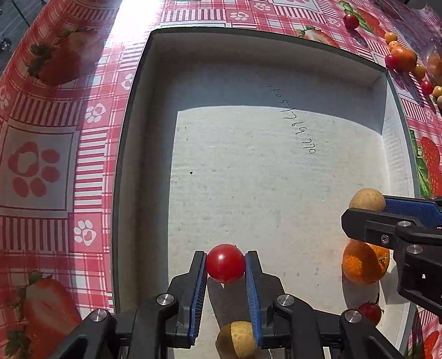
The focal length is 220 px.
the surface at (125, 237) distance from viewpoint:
11 cm
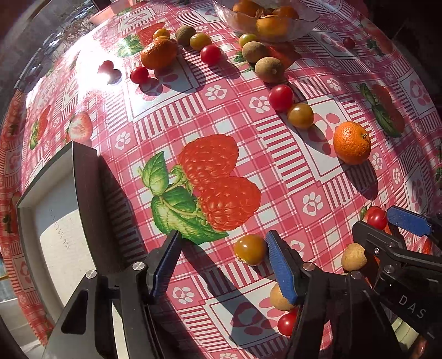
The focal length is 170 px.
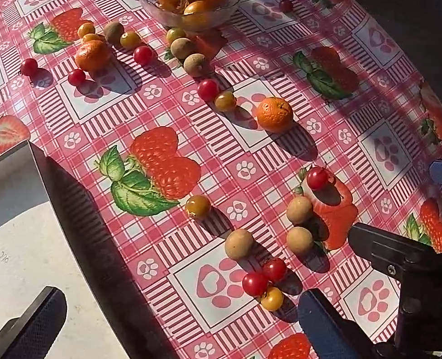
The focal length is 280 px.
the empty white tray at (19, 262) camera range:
21 cm
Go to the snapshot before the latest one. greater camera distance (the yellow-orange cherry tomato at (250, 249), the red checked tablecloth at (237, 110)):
The red checked tablecloth
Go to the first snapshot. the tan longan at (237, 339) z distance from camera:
10 cm
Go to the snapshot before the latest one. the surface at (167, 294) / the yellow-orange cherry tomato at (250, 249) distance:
8 cm
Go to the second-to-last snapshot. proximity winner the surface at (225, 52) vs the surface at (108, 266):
The surface at (108, 266)
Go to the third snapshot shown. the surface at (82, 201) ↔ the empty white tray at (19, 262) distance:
9 cm
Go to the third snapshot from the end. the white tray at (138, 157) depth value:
14 cm
